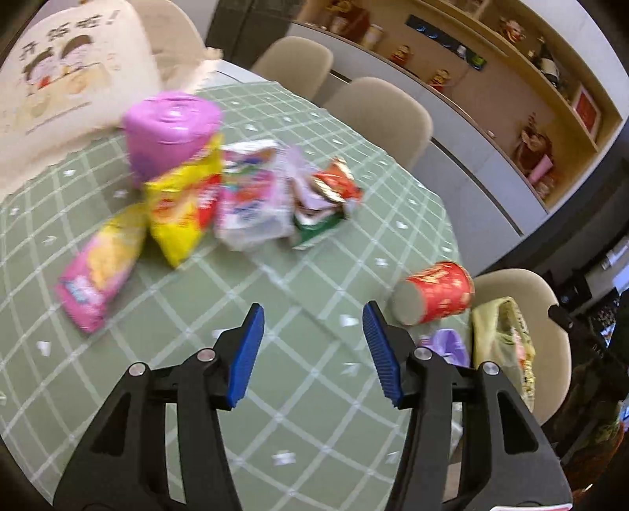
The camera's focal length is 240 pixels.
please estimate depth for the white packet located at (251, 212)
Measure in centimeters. 20.1 cm
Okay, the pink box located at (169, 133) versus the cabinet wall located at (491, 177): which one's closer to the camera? the pink box
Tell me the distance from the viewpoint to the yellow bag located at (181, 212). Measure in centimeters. 17.9 cm
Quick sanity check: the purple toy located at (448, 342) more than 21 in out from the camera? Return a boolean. false
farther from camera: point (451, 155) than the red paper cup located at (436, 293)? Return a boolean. true
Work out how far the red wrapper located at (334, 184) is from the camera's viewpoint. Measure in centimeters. 25.5 cm
